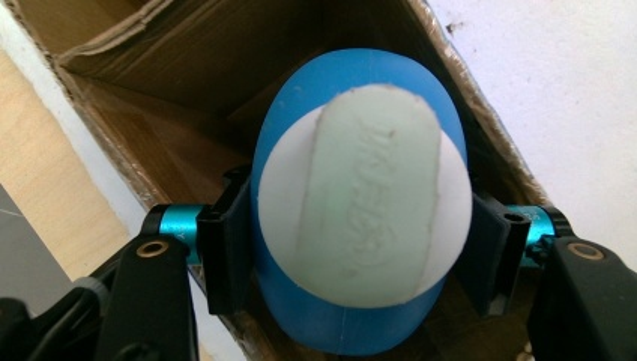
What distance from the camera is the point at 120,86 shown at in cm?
11.3

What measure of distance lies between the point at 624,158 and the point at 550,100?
0.071m

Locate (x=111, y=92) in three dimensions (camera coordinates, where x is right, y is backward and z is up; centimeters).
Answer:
(-6.7, -10.5, 2.8)

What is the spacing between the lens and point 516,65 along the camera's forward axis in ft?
0.803

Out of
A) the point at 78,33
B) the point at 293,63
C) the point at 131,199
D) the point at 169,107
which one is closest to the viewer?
the point at 78,33

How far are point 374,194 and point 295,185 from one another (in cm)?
1.6

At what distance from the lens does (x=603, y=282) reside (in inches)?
2.39

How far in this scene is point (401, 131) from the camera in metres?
0.063

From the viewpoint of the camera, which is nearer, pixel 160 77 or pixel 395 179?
pixel 395 179

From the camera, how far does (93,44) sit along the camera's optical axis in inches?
3.44

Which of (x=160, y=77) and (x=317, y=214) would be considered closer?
(x=317, y=214)

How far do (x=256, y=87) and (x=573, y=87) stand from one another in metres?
0.238

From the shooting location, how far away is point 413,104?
0.062 m

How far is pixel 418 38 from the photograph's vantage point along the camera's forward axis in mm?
81

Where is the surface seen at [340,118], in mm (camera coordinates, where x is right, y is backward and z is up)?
(4, -63, 12)

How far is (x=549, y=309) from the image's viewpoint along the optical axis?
2.65 inches

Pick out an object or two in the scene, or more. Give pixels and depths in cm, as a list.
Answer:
- bottle (361, 203): 6.5 cm

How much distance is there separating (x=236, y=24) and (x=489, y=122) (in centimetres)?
9.9
